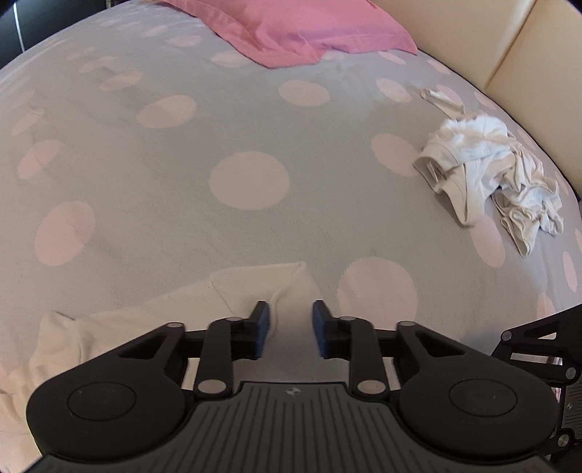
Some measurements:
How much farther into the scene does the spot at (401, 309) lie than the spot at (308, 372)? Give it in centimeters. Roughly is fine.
3 cm
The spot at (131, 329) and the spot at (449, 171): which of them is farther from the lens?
the spot at (449, 171)
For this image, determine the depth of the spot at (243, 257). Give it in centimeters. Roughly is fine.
20 cm
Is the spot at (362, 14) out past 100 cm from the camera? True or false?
false
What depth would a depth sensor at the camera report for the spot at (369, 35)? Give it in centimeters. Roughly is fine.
45 cm
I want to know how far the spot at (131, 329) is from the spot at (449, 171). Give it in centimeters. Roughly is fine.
34 cm
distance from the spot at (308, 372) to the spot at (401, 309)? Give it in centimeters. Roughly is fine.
9 cm
